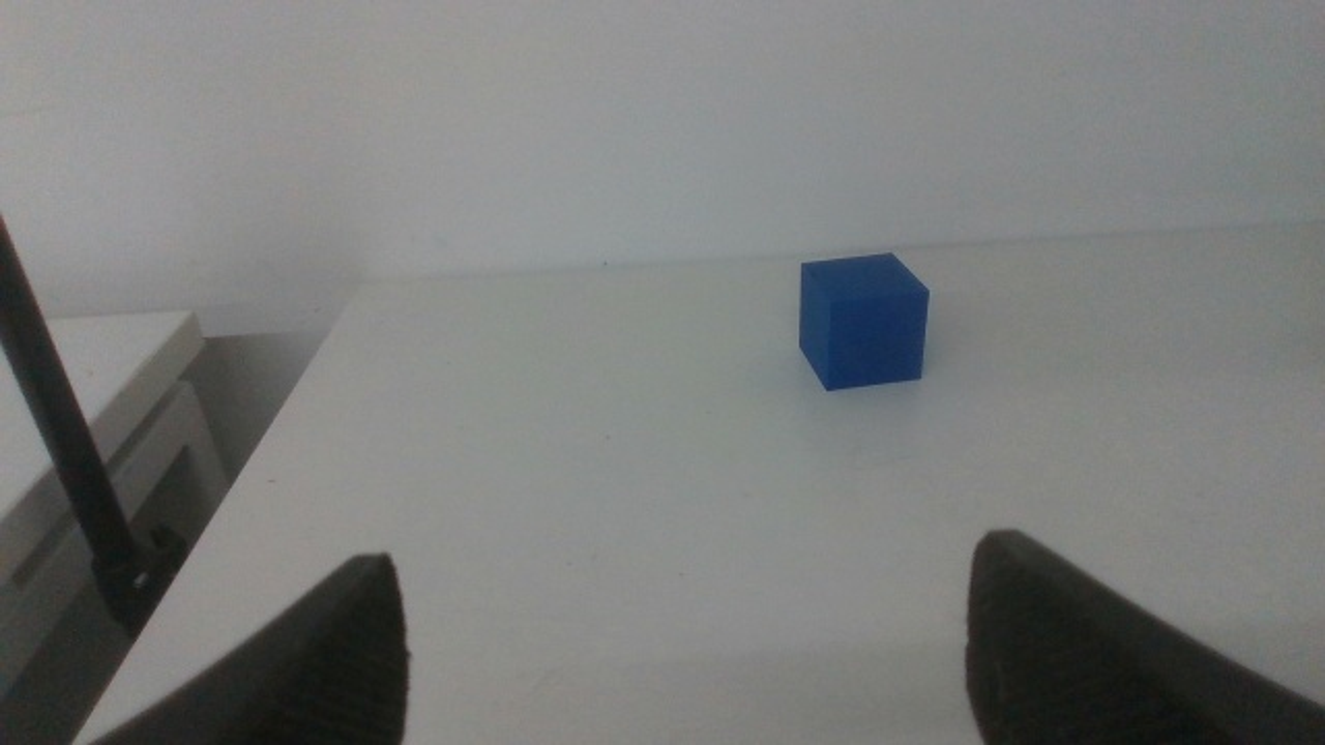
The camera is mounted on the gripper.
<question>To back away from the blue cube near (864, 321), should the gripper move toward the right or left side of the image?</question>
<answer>left</answer>
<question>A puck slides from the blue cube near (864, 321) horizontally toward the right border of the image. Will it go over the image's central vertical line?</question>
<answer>no</answer>
